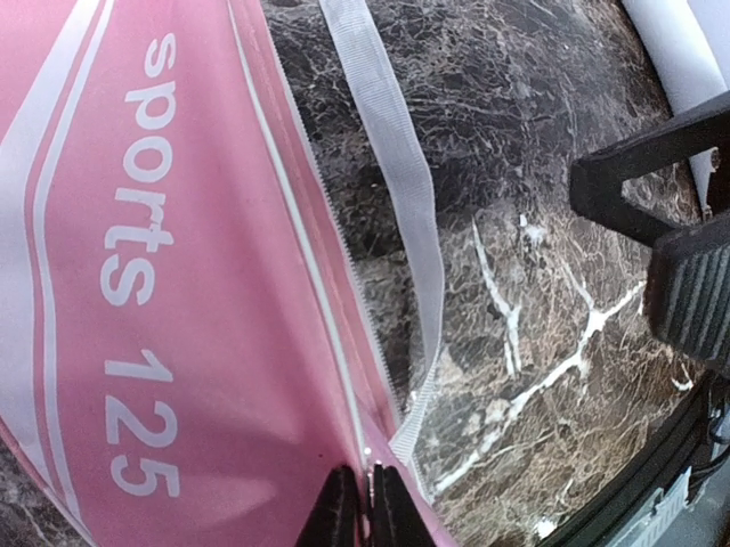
How much is the distance from the surface at (619, 186) to the surface at (370, 17)?
=> They're about 12.9 centimeters apart.
What's the camera depth reading for the surface at (84, 148)?
=> The surface at (84, 148) sits about 9.3 centimeters away.
I need to know if the surface at (370, 17) is closer than 10 centimeters to the camera. (yes/no)
=> No
Which has more distance from the camera: the surface at (619, 186) or the surface at (270, 189)?
=> My answer is the surface at (270, 189).
